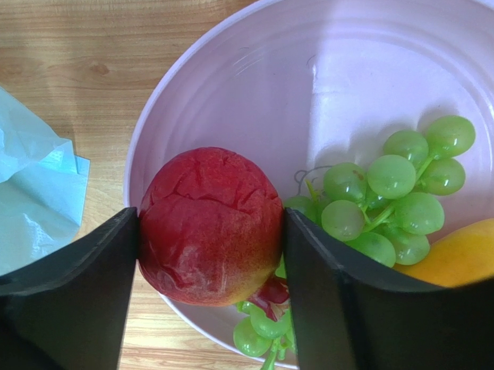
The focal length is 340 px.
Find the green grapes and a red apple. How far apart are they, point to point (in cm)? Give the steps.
Green grapes: pixel (392, 179), depth ≈ 14.3 cm
Red apple: pixel (209, 187), depth ≈ 12.9 cm
Offset across the image ≈ 7.7 cm
Depth offset = 14.3 − 12.9 = 1.4 cm
Total distance = √(offset across the image² + depth offset²) = √(7.7² + 1.4²) = 7.8 cm
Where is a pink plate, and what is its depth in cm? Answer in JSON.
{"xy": [352, 59], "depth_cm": 15.1}
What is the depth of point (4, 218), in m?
0.178
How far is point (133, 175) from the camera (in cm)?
16.0
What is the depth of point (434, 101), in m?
0.155
